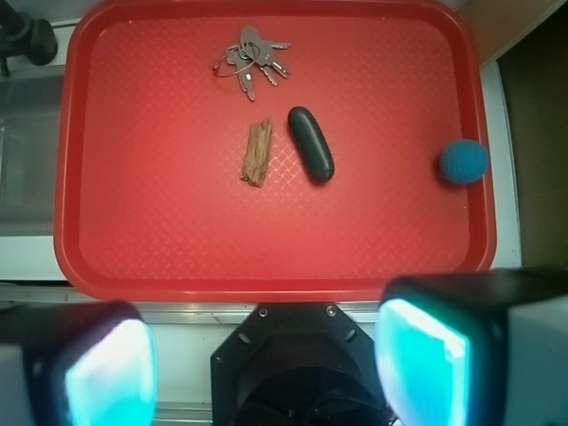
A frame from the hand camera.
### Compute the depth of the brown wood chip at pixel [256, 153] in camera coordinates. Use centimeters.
~27.7 cm

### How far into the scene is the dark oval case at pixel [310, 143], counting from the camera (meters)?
~0.277 m

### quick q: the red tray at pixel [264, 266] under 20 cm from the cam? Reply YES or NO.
NO

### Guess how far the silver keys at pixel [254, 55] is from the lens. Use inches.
~11.6 in

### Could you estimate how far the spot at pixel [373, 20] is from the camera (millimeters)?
~315 mm

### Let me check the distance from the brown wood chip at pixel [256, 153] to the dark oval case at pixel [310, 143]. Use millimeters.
~48 mm

